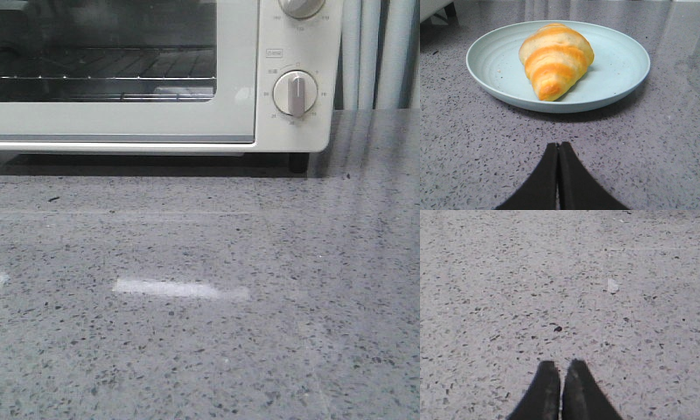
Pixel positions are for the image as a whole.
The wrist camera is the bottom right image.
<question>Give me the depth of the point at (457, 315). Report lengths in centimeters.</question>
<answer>21 cm</answer>
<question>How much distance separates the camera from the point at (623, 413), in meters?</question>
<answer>0.16 m</answer>
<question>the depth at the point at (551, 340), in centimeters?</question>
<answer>19 cm</answer>
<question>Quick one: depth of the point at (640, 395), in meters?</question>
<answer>0.17 m</answer>
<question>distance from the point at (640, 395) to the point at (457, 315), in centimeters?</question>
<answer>10 cm</answer>
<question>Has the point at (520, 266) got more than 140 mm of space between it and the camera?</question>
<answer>yep</answer>
